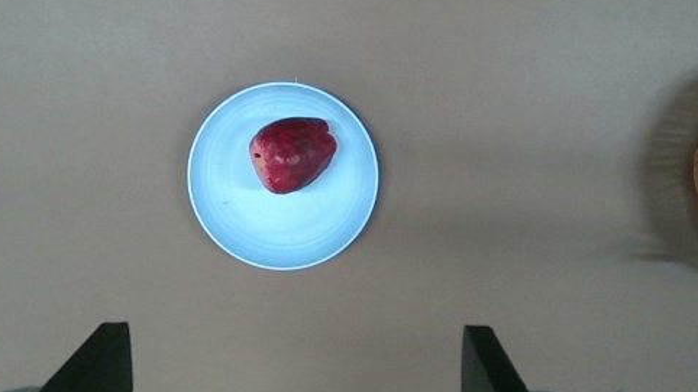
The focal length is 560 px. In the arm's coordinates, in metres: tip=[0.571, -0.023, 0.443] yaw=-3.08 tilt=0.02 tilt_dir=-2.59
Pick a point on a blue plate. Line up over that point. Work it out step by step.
Blue plate: at (293, 230)
Going straight down, the gripper lands at: (313, 179)
Offset right in the picture ≈ -0.024 m
Offset up in the picture ≈ -0.063 m
Picture right, in the arm's axes = (cos(yaw), sin(yaw)) = (cos(-3.08), sin(-3.08)) = (-0.998, -0.062)
Picture up, in the arm's axes = (-sin(yaw), cos(yaw)) = (0.062, -0.998)
Move = offset right × picture right + offset up × picture up = -0.024 × (-0.998, -0.062) + (-0.063) × (0.062, -0.998) = (0.020, 0.064) m
Target = tip + move = (0.571, -0.023) + (0.020, 0.064) = (0.591, 0.041) m
Distance to move = √(0.020² + 0.064²) = 0.067 m
Lined up before the move (within 0.02 m)? 0.067 ≥ 0.02, so no
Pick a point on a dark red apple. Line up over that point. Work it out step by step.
Dark red apple: at (293, 148)
Going straight down, the gripper lands at: (313, 179)
Offset right in the picture ≈ -0.019 m
Offset up in the picture ≈ 0.033 m
Picture right, in the arm's axes = (cos(yaw), sin(yaw)) = (cos(-3.08), sin(-3.08)) = (-0.998, -0.062)
Picture up, in the arm's axes = (-sin(yaw), cos(yaw)) = (0.062, -0.998)
Move = offset right × picture right + offset up × picture up = -0.019 × (-0.998, -0.062) + 0.033 × (0.062, -0.998) = (0.021, -0.032) m
Target = tip + move = (0.571, -0.023) + (0.021, -0.032) = (0.592, -0.055) m
Distance to move = √(0.021² + (-0.032)²) = 0.038 m
Lined up before the move (within 0.02 m)? 0.038 ≥ 0.02, so no
